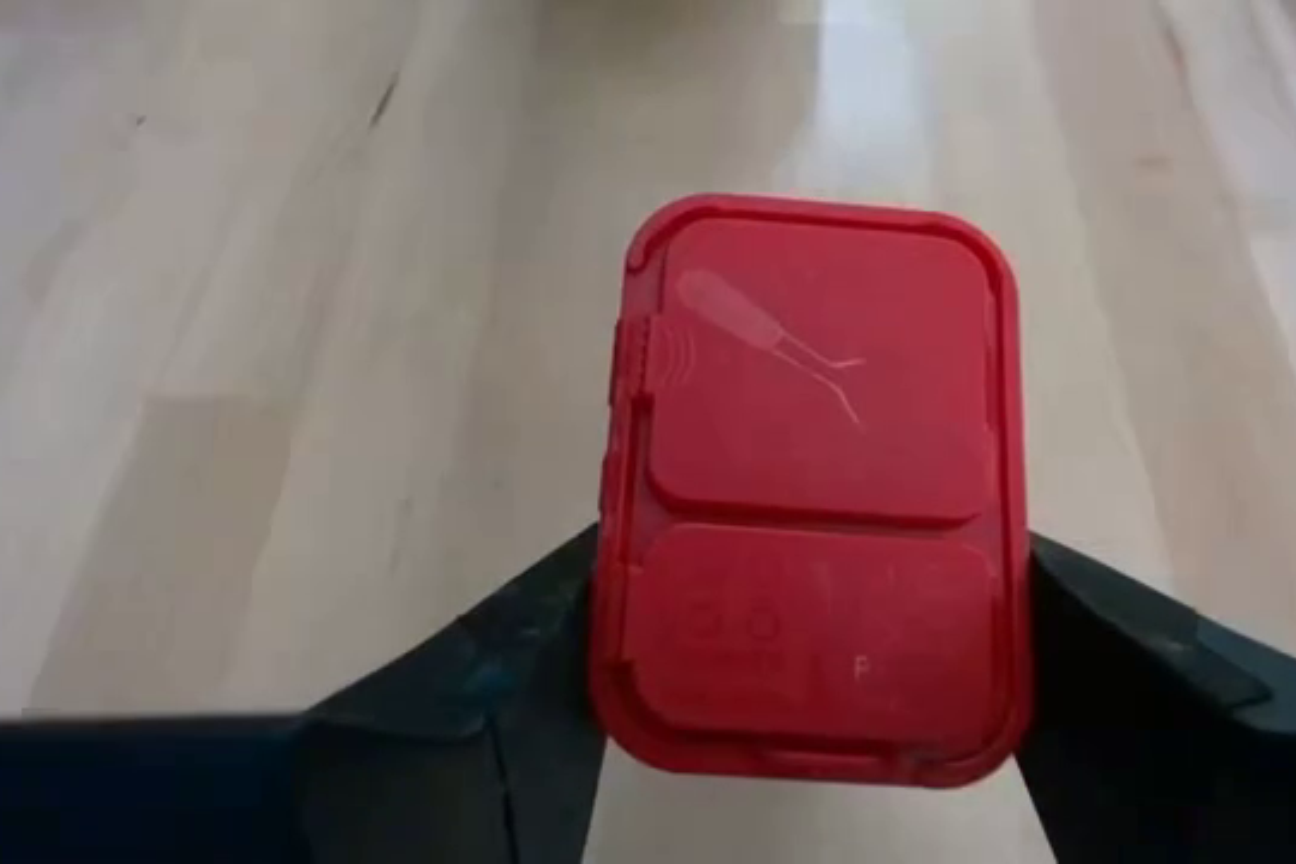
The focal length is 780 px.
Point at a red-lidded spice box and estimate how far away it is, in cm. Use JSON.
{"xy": [814, 490], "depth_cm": 8.2}
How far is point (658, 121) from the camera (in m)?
0.273
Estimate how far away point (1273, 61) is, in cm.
27.9
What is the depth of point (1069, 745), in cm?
7.8
